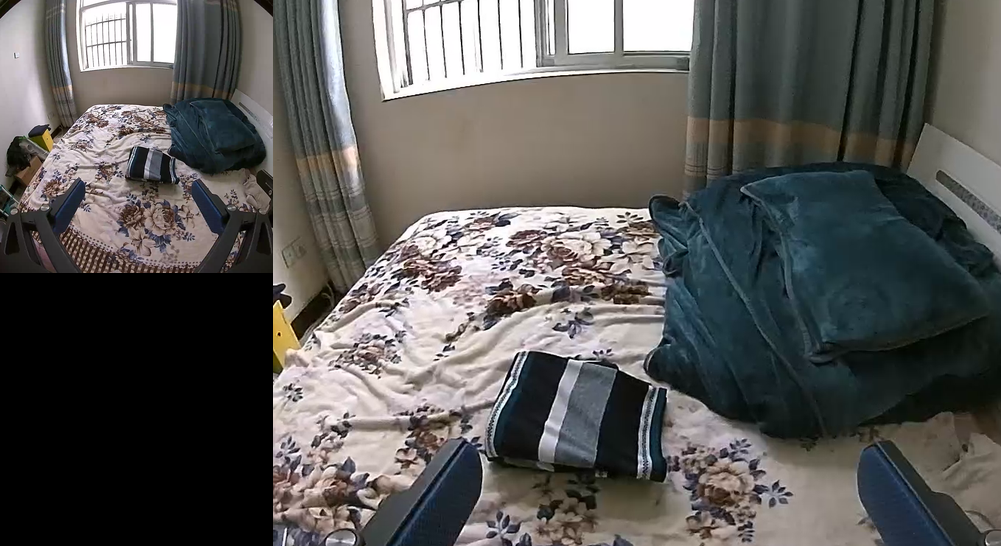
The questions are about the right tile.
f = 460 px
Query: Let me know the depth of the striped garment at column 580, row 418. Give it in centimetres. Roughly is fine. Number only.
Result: 85
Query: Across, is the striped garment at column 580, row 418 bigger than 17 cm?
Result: yes
